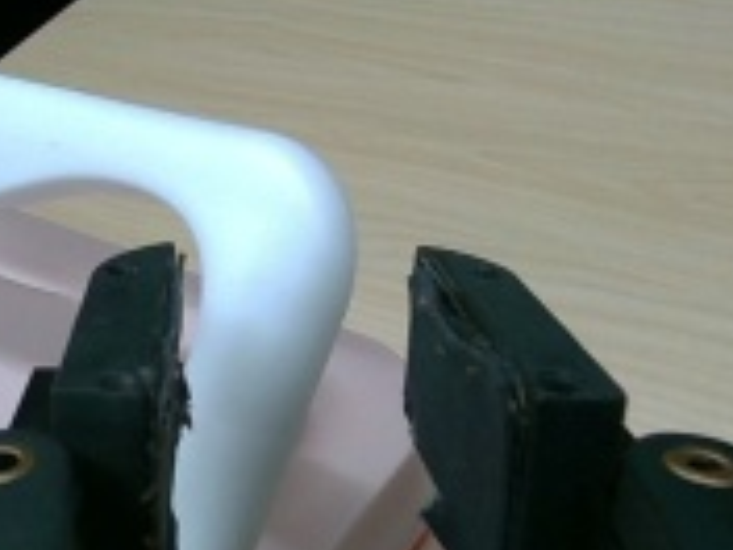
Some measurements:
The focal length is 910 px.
<question>So how far is pixel [664, 110] from pixel [122, 402] in inches? No need to be exact.</question>
<answer>17</answer>
<question>Is pixel [510, 502] in excess of 7in from the lens? Write 1 for yes and 0 for no.</question>
<answer>0</answer>
<question>How much distance separates the camera from pixel [401, 264] in inches? No need to be exact.</question>
<answer>16</answer>
<question>camera-to-pixel [664, 110] minus camera-to-pixel [597, 493] in inches? No need to be exact.</question>
<answer>15</answer>
<question>Along the viewing direction, how far away is pixel [635, 222] in inches? No need to be exact.</question>
<answer>16</answer>
<question>Seen from the camera, which is farther off, pixel [431, 397] or pixel [122, 402]?</question>
<answer>pixel [431, 397]</answer>
<question>In three-dimensional space, how far apart are pixel [635, 222] and pixel [597, 493] in inches? No need to be exact.</question>
<answer>13</answer>
